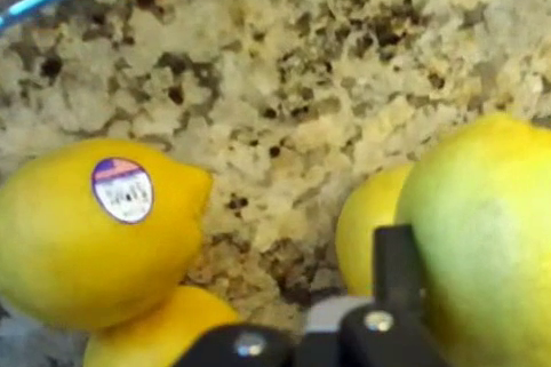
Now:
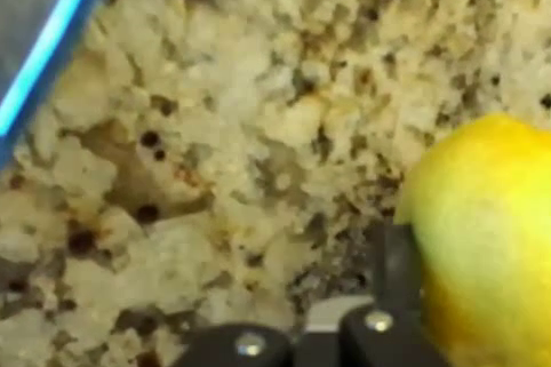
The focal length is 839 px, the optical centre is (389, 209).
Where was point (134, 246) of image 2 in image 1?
[179, 8]
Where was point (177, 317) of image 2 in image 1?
[200, 65]
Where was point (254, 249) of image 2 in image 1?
[259, 28]
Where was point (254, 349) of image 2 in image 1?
on the gripper
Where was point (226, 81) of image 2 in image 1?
out of view
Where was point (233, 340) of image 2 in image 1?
on the gripper
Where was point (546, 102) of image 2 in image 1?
out of view
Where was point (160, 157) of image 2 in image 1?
out of view
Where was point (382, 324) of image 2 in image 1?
on the gripper
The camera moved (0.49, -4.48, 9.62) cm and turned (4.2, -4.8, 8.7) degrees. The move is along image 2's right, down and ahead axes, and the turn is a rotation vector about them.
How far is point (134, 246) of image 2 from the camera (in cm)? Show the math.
In image 1: (179, 8)
Lens distortion: small
Without the rotation = (179, 8) rotated by (-4.2, 4.8, -8.7) degrees = (232, 102)
Disparity in y = 102 - 246 = -144 px
Pixels from centre = 102 - 209 = -107 px
Depth = (focal length × move down - pixels from centre × move ahead) / disparity = (839 × (-4.48) - (-107) × 9.62) / (-144) = (-3758.72 - (-1029.34)) / (-144) = -2729.38 / (-144) = 19.0 cm
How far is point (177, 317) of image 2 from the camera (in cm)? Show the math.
In image 1: (200, 65)
Lens distortion: small
Without the rotation = (200, 65) rotated by (-4.2, 4.8, -8.7) degrees = (259, 153)
Disparity in y = 153 - 317 = -164 px
Pixels from centre = 153 - 209 = -56 px
Depth = (focal length × move down - pixels from centre × move ahead) / disparity = (839 × (-4.48) - (-56) × 9.62) / (-164) = (-3758.72 - (-538.72)) / (-164) = -3220 / (-164) = 19.6 cm
